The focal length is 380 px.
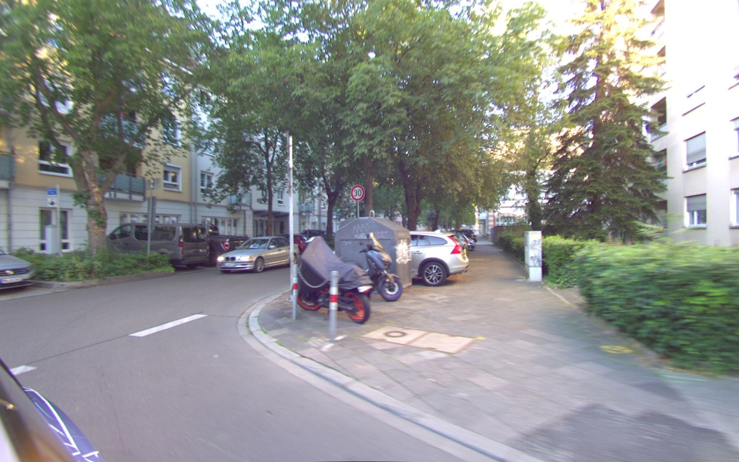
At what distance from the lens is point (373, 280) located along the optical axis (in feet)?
19.2

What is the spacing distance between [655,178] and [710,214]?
3511mm

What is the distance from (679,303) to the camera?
3.96 metres

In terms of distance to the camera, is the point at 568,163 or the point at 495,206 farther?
the point at 568,163

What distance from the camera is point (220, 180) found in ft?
79.7

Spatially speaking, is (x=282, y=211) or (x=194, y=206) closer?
(x=194, y=206)

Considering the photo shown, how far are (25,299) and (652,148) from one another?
26.4 m

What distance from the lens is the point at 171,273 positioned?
1509cm

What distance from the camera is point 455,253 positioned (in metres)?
10.5

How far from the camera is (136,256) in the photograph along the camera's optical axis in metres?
14.4

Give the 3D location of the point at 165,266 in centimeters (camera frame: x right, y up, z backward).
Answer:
(-776, -142, -1503)

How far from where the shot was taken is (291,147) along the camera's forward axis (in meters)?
8.14

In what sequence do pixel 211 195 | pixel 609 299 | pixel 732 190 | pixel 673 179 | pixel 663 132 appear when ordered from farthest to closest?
pixel 211 195 > pixel 673 179 > pixel 663 132 > pixel 732 190 > pixel 609 299

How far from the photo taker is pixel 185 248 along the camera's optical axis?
16.0m

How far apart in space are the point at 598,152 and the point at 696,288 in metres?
17.5

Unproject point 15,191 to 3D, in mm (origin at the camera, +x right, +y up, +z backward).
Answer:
(-14334, 1537, -15810)

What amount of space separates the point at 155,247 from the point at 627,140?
21442 mm

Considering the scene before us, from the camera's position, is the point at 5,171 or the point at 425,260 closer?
the point at 425,260

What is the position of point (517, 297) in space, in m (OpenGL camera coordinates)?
(3.30, -1.41, -8.26)

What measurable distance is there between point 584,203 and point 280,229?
1116 inches

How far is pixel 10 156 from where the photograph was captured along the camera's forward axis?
49.2 feet

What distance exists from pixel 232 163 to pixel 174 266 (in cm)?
828

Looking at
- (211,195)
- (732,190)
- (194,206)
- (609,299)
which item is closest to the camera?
(609,299)
